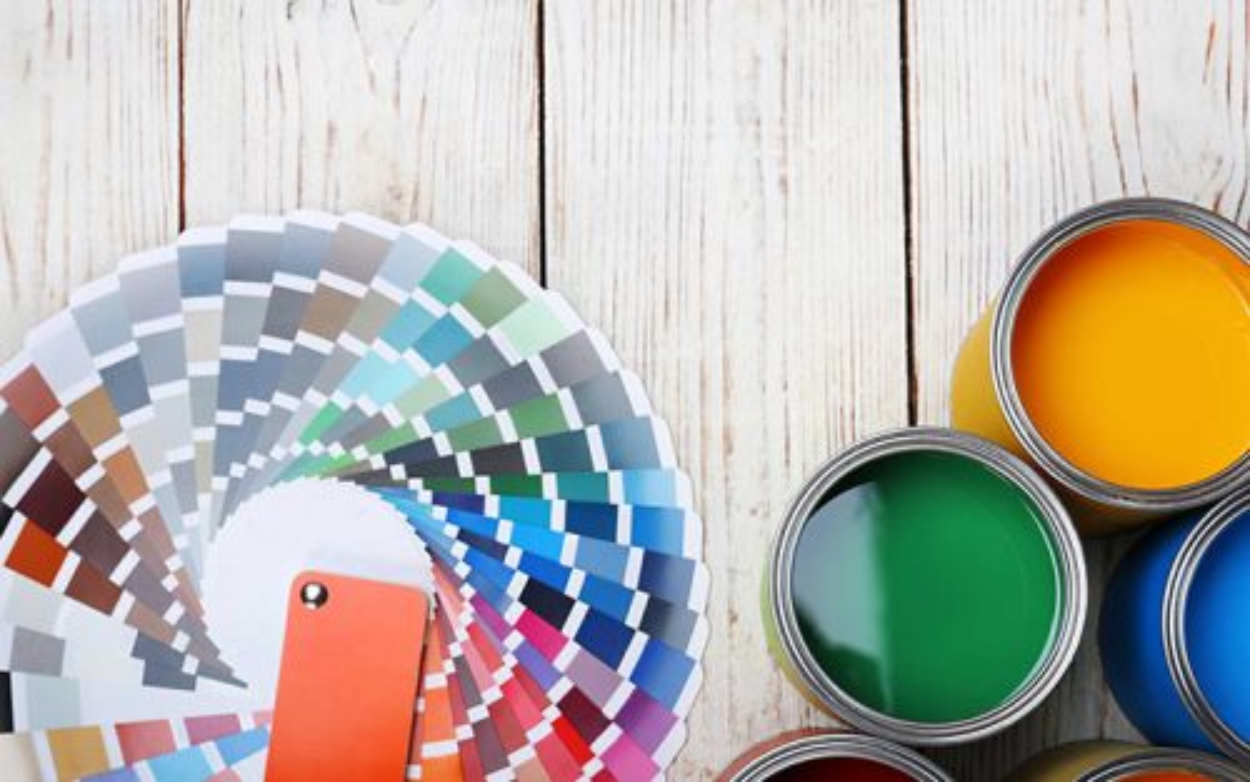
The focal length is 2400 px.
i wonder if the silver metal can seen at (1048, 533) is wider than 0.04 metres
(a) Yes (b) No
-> a
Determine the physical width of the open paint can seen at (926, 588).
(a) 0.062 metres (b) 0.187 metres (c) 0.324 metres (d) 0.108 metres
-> d
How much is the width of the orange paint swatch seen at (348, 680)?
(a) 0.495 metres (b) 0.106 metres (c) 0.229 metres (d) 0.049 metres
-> d
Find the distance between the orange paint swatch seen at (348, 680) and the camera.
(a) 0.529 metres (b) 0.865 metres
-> b
